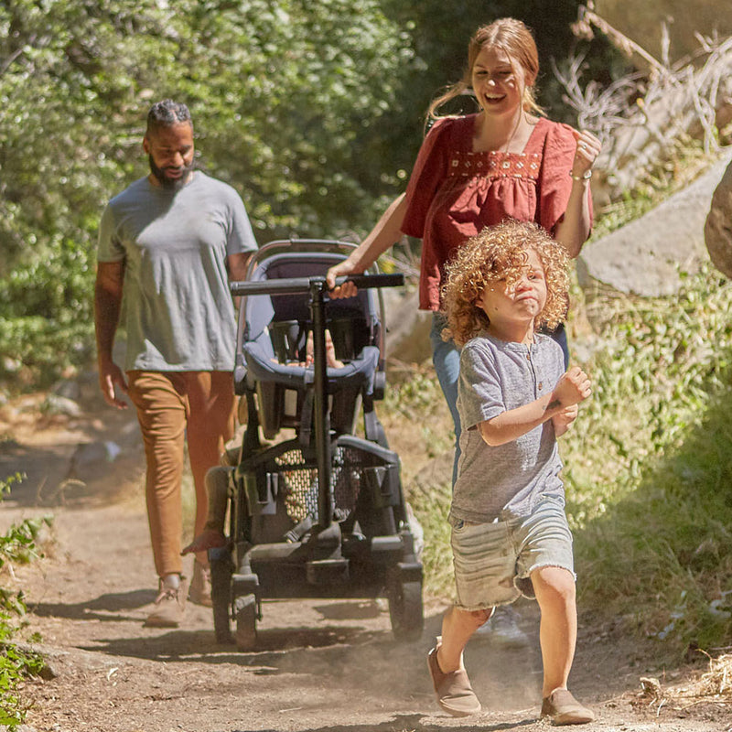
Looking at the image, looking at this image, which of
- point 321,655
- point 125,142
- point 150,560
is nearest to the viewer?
point 321,655

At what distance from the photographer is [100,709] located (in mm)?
7133

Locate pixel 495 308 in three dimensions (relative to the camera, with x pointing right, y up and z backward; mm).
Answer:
(334, 147, -5926)

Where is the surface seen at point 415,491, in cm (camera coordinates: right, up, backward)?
(26, -66, -1204)

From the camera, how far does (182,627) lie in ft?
32.0

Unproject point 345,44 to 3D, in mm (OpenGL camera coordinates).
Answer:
(-192, 3003, -21469)

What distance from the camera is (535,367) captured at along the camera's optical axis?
5926mm

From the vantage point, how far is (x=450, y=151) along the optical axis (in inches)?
280

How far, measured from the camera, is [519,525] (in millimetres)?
5859

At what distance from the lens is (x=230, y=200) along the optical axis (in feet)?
32.4

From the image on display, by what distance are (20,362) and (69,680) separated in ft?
63.1

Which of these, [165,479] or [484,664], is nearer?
[484,664]

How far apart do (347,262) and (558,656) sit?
2.24 m

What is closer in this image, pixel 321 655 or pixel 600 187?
pixel 321 655

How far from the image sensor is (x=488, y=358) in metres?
5.82

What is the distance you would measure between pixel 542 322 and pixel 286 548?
2228 mm

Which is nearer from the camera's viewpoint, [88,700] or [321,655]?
[88,700]

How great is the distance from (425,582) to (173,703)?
329cm

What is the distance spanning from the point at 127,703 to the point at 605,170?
1004cm

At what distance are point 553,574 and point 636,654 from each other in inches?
88.9

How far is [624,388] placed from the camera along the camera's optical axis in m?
12.0

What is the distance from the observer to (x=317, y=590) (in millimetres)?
8406

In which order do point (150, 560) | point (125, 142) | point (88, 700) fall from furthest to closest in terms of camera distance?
point (125, 142), point (150, 560), point (88, 700)
